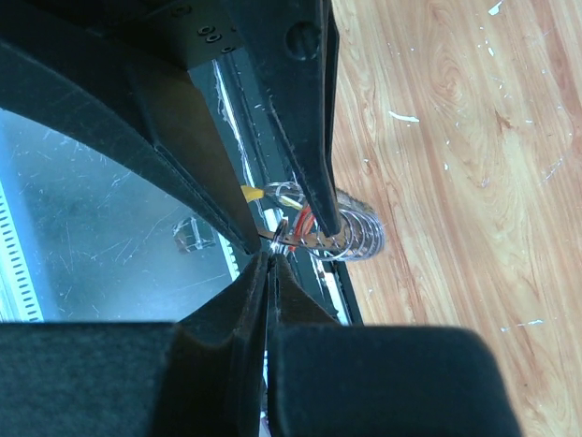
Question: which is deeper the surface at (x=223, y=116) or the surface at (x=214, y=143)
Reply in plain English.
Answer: The surface at (x=223, y=116) is farther.

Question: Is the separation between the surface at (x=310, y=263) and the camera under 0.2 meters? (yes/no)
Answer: no

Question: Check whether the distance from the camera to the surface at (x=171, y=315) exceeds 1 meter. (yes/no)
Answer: no

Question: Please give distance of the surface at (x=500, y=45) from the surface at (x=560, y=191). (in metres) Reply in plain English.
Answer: That's roughly 0.163 meters.

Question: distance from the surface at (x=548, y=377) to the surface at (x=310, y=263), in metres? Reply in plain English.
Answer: Around 0.284 meters, point to point.

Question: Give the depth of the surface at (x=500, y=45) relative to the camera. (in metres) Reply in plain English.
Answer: 0.375 meters from the camera.

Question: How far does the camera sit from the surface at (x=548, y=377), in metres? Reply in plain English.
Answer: The surface at (x=548, y=377) sits about 0.393 meters away.

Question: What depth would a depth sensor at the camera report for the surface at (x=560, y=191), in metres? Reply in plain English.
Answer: 0.374 meters or so.

